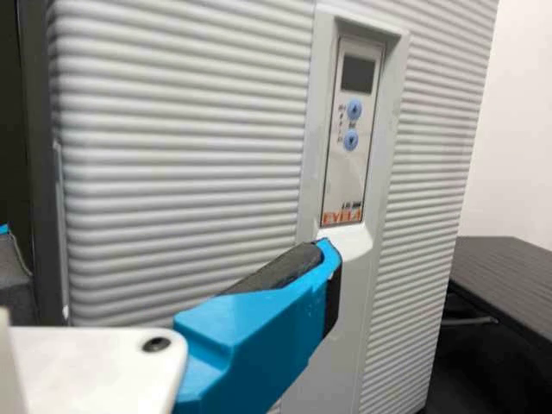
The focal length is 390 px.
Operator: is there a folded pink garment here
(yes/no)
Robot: no
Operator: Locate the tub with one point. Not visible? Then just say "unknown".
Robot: unknown
